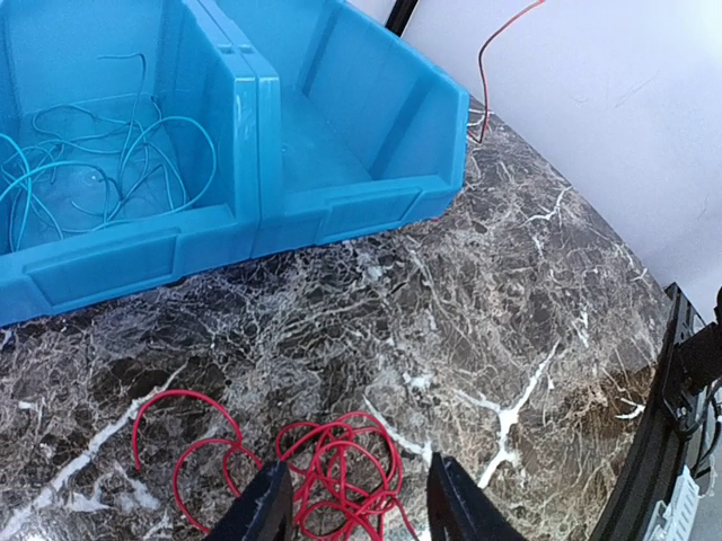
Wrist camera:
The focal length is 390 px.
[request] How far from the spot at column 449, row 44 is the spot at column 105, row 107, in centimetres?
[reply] 63.1 cm
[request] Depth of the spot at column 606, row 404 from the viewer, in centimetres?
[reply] 26.4 cm
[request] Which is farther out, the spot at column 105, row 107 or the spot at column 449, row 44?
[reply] The spot at column 449, row 44
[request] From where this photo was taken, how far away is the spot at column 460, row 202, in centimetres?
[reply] 35.5 cm
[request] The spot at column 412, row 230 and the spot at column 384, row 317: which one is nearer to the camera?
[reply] The spot at column 384, row 317
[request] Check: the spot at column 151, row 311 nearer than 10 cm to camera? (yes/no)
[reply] No
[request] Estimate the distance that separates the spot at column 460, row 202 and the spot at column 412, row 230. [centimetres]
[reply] 8.4 cm
